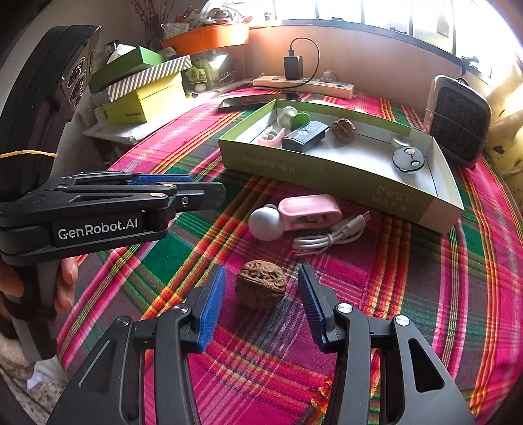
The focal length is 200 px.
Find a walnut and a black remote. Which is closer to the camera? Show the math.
Walnut: at (260, 282), depth ≈ 10.6 cm
Black remote: at (306, 138), depth ≈ 20.1 cm
Comparison: 10.6 < 20.1
Closer to the camera: walnut
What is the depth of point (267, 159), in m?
0.176
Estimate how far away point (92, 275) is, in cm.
13.9
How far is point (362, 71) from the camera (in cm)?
40.5
